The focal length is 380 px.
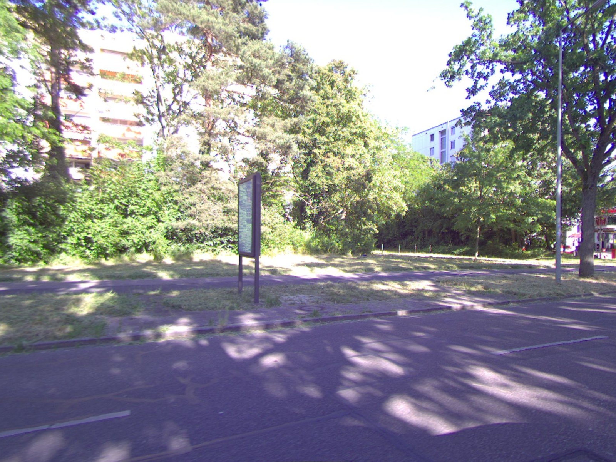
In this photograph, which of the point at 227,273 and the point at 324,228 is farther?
the point at 324,228

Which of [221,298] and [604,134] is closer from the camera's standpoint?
[221,298]

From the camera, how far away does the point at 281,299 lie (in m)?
9.45

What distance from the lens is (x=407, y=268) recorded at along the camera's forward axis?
57.5 feet

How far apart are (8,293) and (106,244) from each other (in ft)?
30.8

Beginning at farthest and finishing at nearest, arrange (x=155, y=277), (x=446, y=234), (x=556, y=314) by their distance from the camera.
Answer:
(x=446, y=234), (x=155, y=277), (x=556, y=314)

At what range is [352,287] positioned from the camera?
36.9 ft

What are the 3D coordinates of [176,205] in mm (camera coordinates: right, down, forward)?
(-6851, -1305, 19928)

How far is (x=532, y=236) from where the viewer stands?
3803cm

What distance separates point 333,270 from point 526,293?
7291 millimetres

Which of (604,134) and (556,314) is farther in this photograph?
(604,134)

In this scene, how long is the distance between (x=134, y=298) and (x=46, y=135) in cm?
1127

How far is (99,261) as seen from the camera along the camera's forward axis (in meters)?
17.5

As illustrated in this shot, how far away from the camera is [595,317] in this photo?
7.83 metres

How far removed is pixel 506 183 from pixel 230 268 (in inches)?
779

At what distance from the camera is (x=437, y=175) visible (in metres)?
47.3

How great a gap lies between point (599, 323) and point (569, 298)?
431 cm

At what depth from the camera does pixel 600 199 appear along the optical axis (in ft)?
98.0

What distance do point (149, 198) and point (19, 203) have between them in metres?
5.12

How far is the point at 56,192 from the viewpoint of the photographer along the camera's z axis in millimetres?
16555

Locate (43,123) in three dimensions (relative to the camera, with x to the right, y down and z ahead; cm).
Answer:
(-1142, -448, 1661)

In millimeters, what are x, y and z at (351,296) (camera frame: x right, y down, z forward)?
(1147, 1660, 9937)

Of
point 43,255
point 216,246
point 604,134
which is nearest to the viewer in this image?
point 604,134
